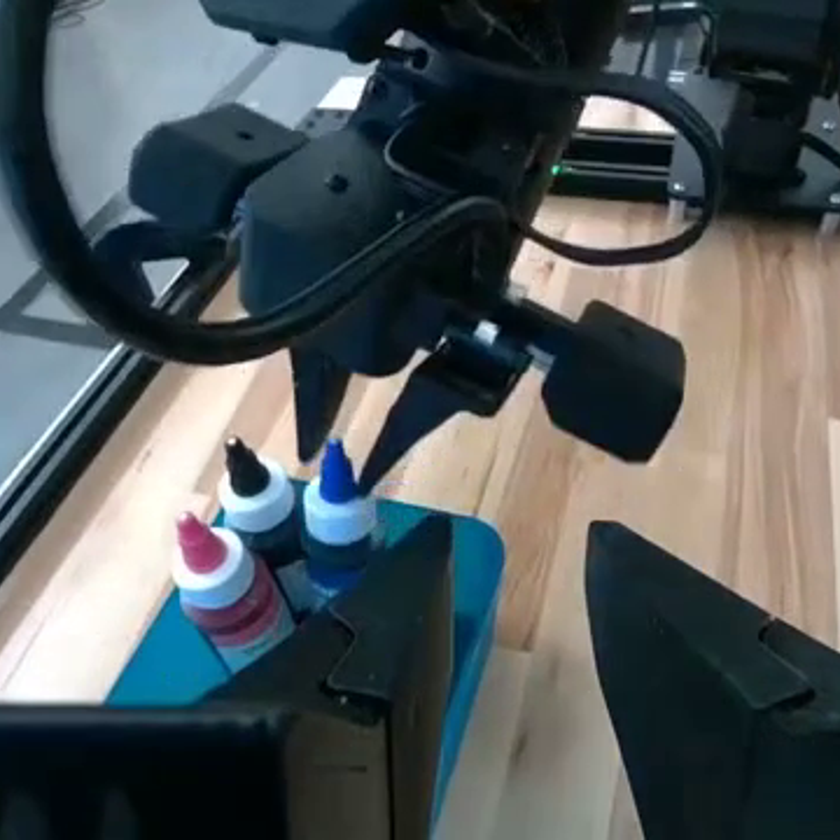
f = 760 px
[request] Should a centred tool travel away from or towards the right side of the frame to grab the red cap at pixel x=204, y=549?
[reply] away from
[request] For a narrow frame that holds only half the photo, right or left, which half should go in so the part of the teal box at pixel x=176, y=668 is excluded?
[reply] right
